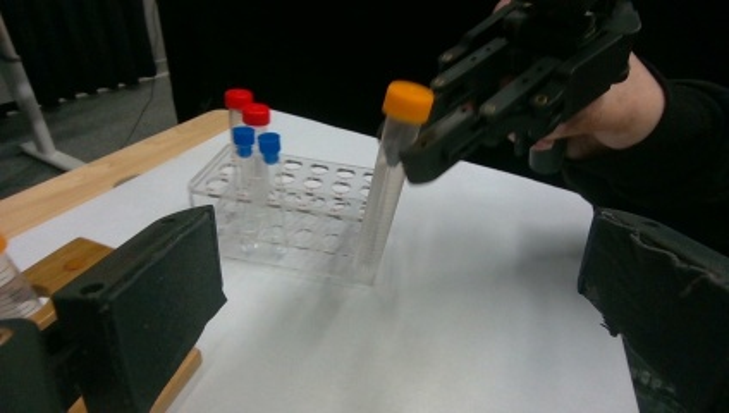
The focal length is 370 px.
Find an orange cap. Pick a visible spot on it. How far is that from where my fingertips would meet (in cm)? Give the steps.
Where the fingertips would meet: pixel (398, 228), depth ≈ 11.2 cm
Orange cap: pixel (408, 97), depth ≈ 16.1 cm
Forward = object depth - fingertip depth = 16.1 - 11.2 = 4.9 cm
Right of the fingertips ≈ 0.9 cm
Down from the fingertips ≈ -5.4 cm
Total distance = √(forward² + right² + down²) = √(4.9² + 0.9² + (-5.4)²) = 7.3 cm
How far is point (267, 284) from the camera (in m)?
0.308
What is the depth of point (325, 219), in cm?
28.6
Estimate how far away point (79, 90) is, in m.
1.978
